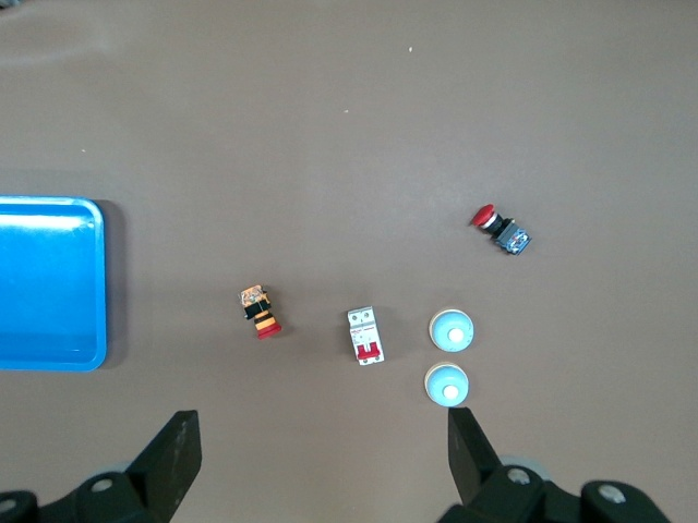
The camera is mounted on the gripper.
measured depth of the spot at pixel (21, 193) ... 64.5cm
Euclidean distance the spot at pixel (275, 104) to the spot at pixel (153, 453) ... 58.1cm
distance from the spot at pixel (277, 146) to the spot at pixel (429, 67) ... 24.8cm
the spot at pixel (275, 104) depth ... 61.9cm
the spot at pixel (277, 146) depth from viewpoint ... 62.4cm
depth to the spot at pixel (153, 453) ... 11.8cm
